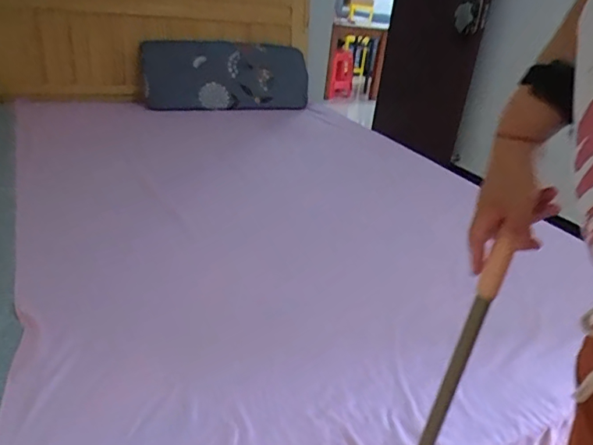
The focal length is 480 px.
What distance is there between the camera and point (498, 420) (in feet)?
2.300

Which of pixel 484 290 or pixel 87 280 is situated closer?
pixel 484 290

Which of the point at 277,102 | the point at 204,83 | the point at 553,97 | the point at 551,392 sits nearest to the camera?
the point at 553,97

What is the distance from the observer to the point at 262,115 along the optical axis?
1.893m

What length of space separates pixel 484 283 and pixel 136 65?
1.506m

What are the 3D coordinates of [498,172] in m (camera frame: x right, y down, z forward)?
(0.201, -0.050, 0.475)

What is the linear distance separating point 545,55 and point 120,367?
1517mm

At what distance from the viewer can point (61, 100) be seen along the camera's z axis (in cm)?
150.4

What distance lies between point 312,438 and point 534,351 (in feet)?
1.474

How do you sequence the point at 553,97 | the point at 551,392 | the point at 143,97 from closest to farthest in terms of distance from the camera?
the point at 553,97, the point at 551,392, the point at 143,97

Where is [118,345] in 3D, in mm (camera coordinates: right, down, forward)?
(-590, 406, 1577)

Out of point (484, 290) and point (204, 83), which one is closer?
point (484, 290)

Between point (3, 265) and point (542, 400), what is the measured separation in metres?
1.037

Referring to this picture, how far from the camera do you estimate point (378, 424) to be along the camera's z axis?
2.222 feet

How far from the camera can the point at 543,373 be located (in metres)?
0.808

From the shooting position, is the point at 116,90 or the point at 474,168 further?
the point at 474,168

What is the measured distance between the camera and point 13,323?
81.7 centimetres

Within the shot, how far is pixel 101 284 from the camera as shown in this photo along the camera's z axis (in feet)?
4.760

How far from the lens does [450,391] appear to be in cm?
53.9

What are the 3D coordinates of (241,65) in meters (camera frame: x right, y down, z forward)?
(-0.219, -0.625, 1.897)

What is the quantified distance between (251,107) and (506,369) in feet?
4.667

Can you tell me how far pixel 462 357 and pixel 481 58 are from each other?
8.055ft

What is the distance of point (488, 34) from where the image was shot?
2548 millimetres
